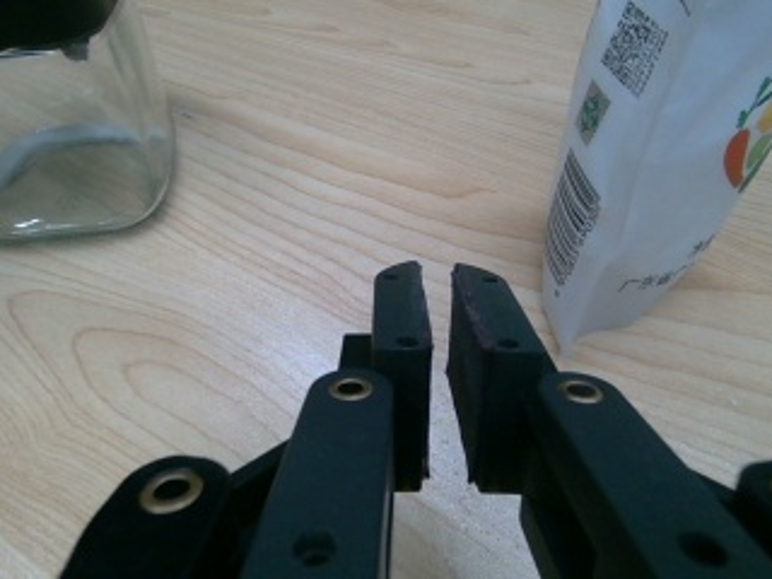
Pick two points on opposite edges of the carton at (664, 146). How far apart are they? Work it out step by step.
Actual span ≈ 5.0 cm
Edges: (572, 91), (739, 192)
Apparent span = √((739 - 572)² + (192 - 91)²) = 195 px
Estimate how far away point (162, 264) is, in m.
0.174
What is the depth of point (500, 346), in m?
0.075
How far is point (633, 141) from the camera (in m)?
0.115
